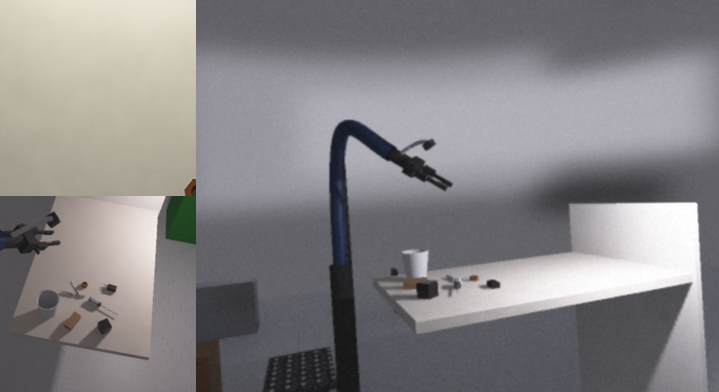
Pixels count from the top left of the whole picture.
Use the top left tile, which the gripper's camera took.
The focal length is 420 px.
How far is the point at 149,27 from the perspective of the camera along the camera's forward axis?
1.807 ft

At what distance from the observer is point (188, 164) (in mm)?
449

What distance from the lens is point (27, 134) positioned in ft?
1.68

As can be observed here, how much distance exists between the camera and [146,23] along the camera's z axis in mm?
555

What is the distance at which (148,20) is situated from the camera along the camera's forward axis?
55.6 centimetres
